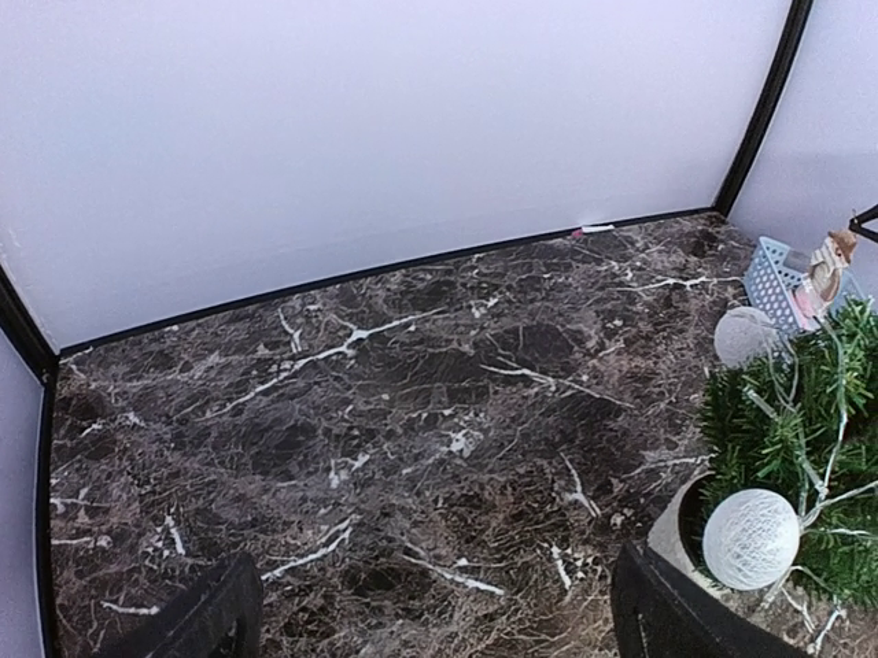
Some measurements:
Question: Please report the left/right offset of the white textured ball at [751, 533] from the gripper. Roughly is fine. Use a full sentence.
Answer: The left/right displacement of the white textured ball at [751, 533] relative to the tool tip is 15 centimeters to the right.

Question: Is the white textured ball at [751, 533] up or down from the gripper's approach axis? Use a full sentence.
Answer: In the tool frame, the vertical direction toward the white textured ball at [751, 533] is down.

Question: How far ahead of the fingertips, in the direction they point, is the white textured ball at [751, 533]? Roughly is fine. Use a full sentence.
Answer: The axial distance from the jaws to the white textured ball at [751, 533] is 5 centimeters.

